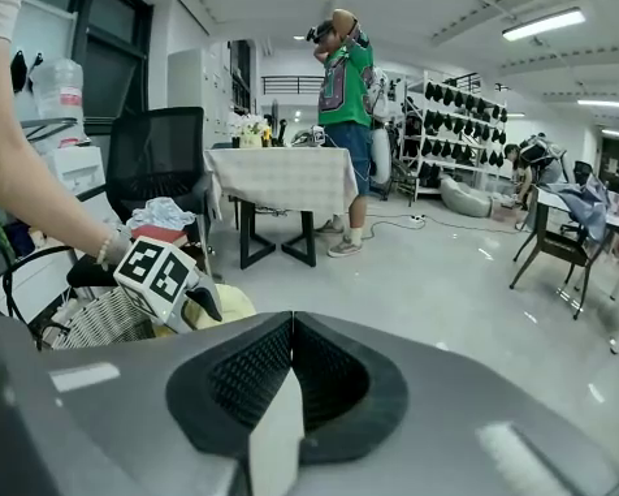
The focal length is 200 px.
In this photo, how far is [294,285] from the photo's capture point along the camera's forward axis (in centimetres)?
114.2

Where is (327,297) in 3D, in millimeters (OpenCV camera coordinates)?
(96, 270, 1076)

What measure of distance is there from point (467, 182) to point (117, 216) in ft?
15.04

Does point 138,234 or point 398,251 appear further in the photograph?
point 398,251

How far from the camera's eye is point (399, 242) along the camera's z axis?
164.6cm

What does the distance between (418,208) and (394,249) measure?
4.426 feet

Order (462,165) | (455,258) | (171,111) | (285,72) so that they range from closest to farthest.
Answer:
(171,111), (455,258), (462,165), (285,72)

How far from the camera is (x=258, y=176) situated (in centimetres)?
84.5

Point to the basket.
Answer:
[104,320]

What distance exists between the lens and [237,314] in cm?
40.7

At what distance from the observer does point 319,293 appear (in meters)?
1.10

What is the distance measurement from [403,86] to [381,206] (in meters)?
2.18

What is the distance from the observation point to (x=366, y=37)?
0.74 m

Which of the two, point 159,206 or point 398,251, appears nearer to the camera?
point 159,206

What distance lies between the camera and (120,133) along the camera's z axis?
57.9cm

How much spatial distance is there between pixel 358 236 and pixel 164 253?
1.30m

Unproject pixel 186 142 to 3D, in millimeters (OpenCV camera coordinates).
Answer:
(-552, -459, 700)

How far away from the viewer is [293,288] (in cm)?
112.5
